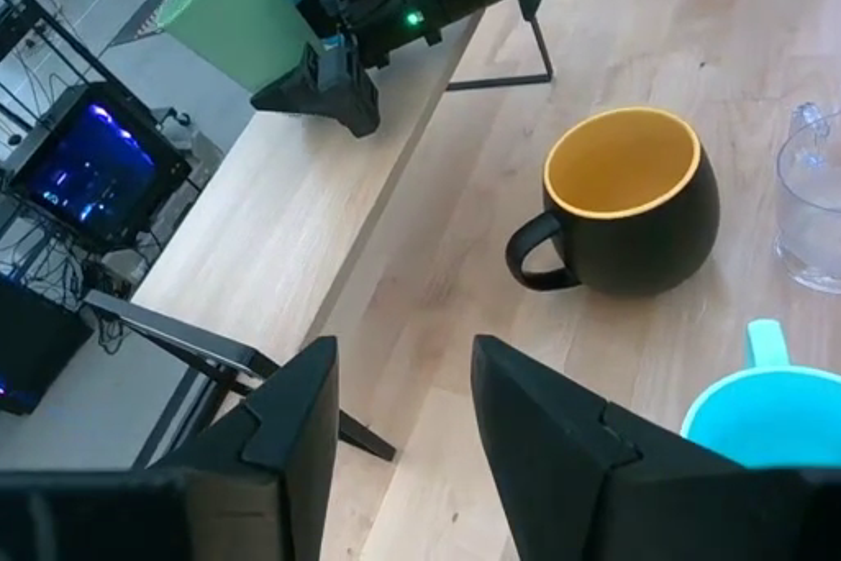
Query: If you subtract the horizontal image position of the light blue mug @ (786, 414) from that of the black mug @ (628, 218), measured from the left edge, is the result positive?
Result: No.
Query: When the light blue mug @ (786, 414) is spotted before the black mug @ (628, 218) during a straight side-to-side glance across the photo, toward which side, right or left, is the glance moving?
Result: Left.
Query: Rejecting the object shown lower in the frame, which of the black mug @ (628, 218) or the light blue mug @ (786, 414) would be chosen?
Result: The black mug.
